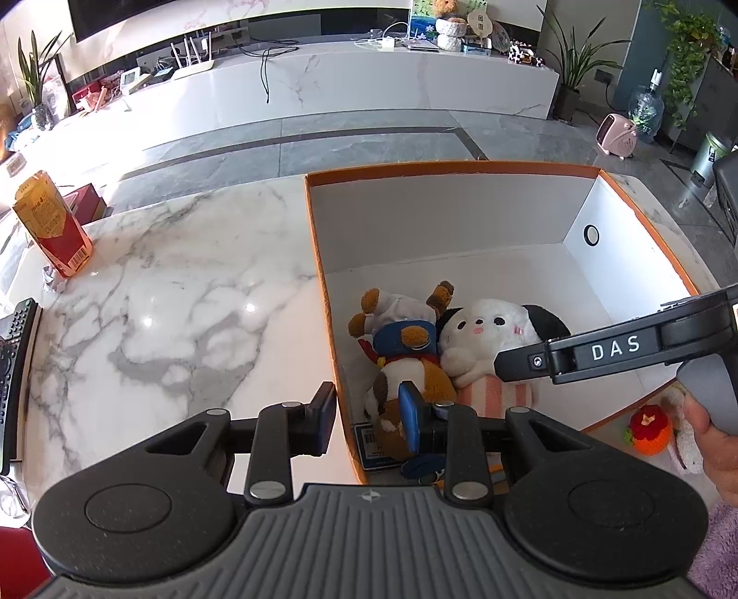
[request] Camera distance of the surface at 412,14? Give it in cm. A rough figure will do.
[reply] 120 centimetres
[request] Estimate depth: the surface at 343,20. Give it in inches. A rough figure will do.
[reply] 49 inches
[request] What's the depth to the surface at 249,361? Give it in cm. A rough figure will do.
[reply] 28 centimetres
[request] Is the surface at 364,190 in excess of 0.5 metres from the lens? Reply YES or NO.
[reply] NO
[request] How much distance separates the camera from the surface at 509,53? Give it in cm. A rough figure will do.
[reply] 129 centimetres
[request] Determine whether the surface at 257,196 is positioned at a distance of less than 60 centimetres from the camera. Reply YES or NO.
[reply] YES
